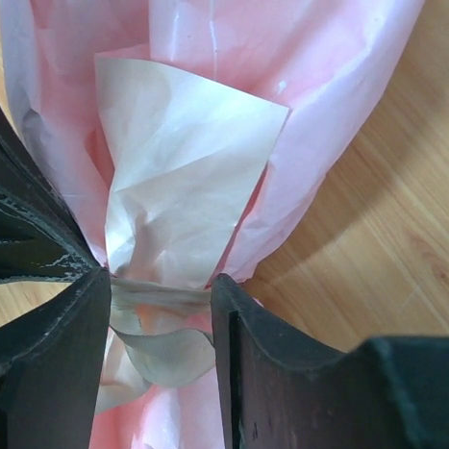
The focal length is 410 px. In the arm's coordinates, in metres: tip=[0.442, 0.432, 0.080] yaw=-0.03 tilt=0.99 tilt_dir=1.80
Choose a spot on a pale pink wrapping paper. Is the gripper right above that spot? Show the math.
Pale pink wrapping paper: pixel (303, 52)
Spot straight below the gripper: (159, 278)
Offset right in the picture: about 0.053 m
Offset up in the picture: about 0.067 m
Picture right, in the arm's axes = (cos(yaw), sin(yaw)) = (cos(-0.03), sin(-0.03)) = (1.000, -0.030)
Picture up, in the arm's axes = (-sin(yaw), cos(yaw)) = (0.030, 1.000)
Move = offset right * picture right + offset up * picture up = 0.053 * (1.000, -0.030) + 0.067 * (0.030, 1.000) = (0.055, 0.065) m
Target = tip + move = (0.442, 0.432) + (0.055, 0.065) = (0.497, 0.497) m
Distance to move = sqrt(0.055^2 + 0.065^2) = 0.085 m
Lined up (within 0.02 m)? 0.085 >= 0.02, so no
